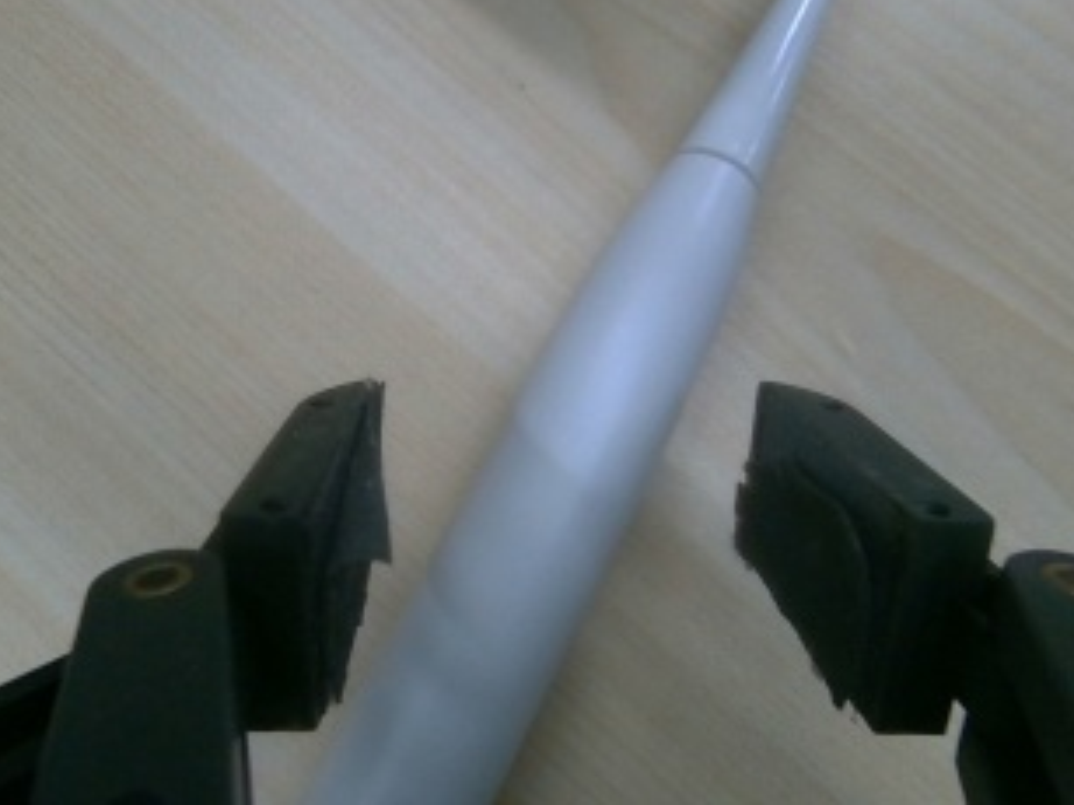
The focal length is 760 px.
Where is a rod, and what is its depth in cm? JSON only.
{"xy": [449, 705], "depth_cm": 11.2}
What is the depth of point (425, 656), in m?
0.115
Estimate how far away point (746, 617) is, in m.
0.132
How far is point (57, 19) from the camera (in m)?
0.153
